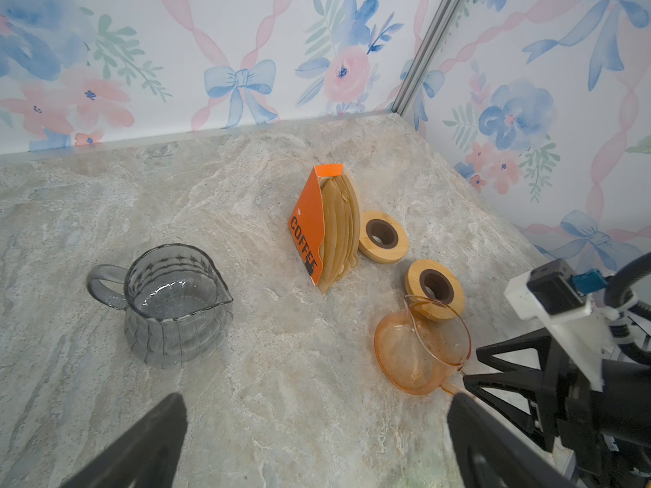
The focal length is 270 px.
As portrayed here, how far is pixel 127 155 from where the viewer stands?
17.19 inches

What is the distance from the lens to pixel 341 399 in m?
0.329

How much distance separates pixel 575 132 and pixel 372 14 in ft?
1.582

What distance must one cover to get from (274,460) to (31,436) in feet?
0.716

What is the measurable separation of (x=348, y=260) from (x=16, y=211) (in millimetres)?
432

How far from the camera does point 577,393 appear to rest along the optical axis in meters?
0.217

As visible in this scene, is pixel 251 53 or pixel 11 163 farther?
pixel 251 53

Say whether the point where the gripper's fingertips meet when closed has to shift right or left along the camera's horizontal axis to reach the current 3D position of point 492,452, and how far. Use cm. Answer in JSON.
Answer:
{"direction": "right", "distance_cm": 4.6}

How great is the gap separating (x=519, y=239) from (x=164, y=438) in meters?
0.751

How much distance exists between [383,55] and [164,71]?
0.507 meters

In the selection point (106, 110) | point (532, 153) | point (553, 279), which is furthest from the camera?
point (532, 153)

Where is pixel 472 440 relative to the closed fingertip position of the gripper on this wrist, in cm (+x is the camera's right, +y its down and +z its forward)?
(4.6, 0.1, -1.3)

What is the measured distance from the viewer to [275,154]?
548 mm

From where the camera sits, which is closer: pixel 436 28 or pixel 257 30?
pixel 257 30

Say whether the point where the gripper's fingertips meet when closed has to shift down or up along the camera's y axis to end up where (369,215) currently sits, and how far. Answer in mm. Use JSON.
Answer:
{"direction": "up", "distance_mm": 100}

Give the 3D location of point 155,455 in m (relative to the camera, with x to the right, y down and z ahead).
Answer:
(-0.048, 0.056, 0.075)

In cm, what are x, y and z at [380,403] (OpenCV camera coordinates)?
(6.8, 18.7, 34.0)

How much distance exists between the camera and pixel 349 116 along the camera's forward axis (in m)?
0.754

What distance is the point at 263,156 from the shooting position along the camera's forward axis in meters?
0.534

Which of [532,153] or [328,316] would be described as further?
[532,153]

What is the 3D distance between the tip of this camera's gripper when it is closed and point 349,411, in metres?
0.270

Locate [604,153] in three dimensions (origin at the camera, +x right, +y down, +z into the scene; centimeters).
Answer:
(55.1, -16.7, 55.5)

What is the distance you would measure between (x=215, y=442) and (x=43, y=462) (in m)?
0.140

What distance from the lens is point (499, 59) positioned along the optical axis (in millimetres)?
646

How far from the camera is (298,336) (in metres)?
0.357

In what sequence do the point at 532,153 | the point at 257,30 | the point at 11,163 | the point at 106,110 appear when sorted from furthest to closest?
the point at 532,153
the point at 257,30
the point at 106,110
the point at 11,163

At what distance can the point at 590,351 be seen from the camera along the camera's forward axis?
22.1 cm
